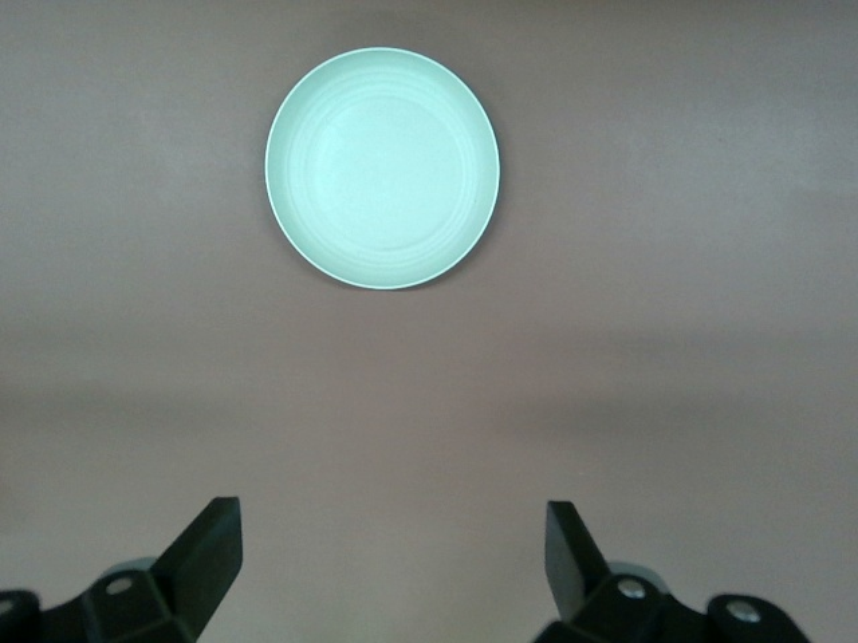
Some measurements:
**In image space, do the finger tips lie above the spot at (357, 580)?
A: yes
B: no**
A

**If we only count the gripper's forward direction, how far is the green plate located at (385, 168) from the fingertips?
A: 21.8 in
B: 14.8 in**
B

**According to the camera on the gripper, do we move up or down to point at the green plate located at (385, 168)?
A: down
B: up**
B

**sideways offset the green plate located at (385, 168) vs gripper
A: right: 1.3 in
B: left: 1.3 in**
B

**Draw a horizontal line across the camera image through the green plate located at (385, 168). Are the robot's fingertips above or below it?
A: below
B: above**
A

